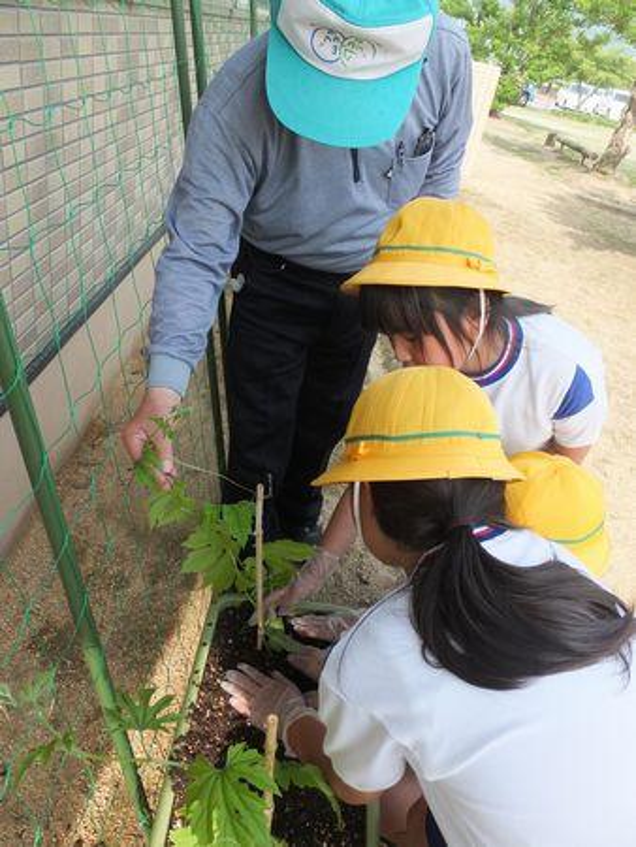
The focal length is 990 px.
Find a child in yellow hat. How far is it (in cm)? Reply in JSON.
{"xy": [475, 341], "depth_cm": 139.5}
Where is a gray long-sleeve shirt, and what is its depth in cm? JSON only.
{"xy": [292, 189], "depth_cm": 145.2}
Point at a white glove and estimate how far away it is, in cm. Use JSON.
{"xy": [266, 699], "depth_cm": 148.0}
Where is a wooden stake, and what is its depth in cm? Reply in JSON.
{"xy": [260, 567], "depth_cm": 137.5}
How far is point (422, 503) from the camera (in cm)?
110.7
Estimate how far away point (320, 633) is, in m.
1.601
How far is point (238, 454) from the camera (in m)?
1.770
